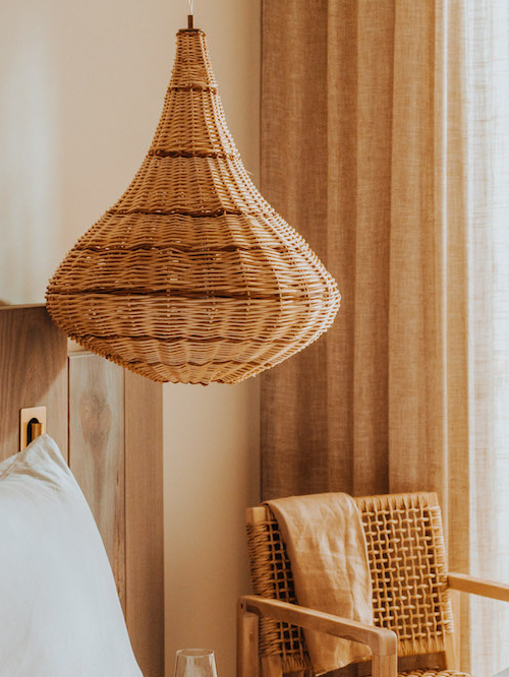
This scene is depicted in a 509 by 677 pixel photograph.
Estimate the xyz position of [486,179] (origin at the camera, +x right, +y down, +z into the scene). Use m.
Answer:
(0.54, -0.37, 3.07)

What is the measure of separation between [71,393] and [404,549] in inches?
35.7

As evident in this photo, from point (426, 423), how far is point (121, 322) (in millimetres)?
1077

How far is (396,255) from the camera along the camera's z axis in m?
3.14

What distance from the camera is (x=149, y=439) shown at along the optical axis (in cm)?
281

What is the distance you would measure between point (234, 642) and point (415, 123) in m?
1.34

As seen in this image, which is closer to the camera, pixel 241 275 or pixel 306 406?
pixel 241 275

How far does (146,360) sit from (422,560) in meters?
1.00

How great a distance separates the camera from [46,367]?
8.15 ft

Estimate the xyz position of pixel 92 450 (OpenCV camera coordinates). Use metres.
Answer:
(-0.32, 0.22, 2.61)

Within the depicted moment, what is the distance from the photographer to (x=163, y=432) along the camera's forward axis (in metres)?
2.99

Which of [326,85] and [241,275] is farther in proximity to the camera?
[326,85]

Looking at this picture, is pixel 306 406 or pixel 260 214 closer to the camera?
pixel 260 214

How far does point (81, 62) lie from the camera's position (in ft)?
8.95

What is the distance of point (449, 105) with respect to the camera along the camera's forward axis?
3106mm

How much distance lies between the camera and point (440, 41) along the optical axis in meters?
3.11

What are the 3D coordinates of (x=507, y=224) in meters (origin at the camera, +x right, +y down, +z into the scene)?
(0.59, -0.26, 3.07)

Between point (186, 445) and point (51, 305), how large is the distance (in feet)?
2.70

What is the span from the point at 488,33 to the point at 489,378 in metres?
0.79

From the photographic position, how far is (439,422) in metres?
3.10

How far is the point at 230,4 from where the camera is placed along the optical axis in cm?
324
